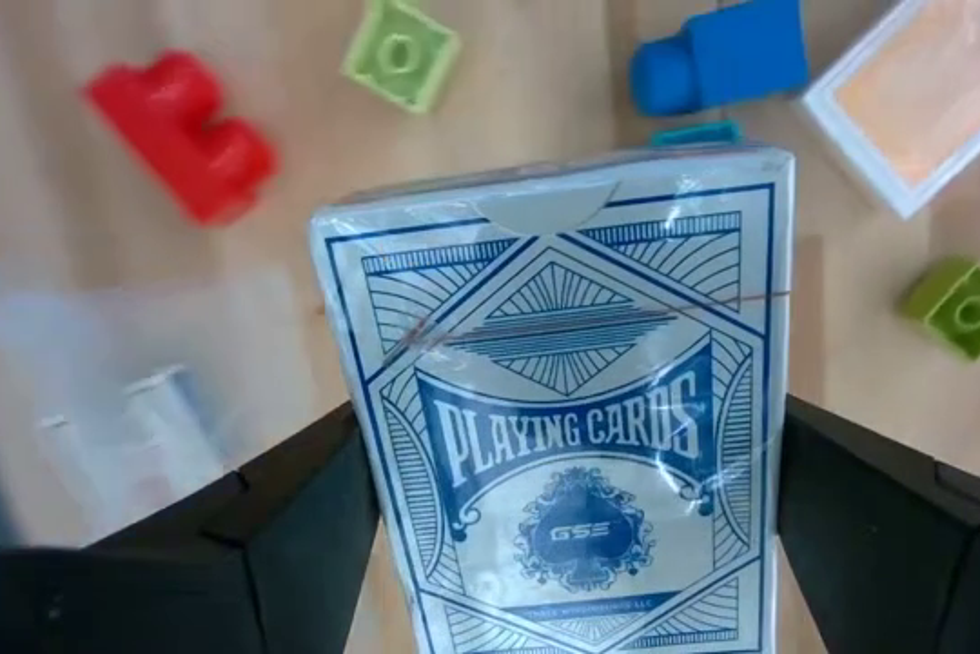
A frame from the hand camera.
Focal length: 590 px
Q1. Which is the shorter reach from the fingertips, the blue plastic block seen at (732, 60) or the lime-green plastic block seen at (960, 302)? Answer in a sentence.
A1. Between the lime-green plastic block seen at (960, 302) and the blue plastic block seen at (732, 60), the end-of-arm tool is nearest to the blue plastic block.

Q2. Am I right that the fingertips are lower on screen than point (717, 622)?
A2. No.

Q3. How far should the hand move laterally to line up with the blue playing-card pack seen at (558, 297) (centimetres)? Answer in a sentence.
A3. I need to move sideways to line up with the blue playing-card pack seen at (558, 297), and the move is 0.6 cm to the left.

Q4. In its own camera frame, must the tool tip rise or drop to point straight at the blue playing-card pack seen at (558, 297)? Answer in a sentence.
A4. The gripper, to aim squarely at the blue playing-card pack seen at (558, 297), must move in the image up.

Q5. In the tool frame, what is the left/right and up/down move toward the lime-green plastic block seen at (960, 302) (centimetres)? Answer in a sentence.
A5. It's 16.6 cm to the right and 2.0 cm down in the gripper's frame.

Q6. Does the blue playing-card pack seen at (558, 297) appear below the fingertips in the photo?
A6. No.

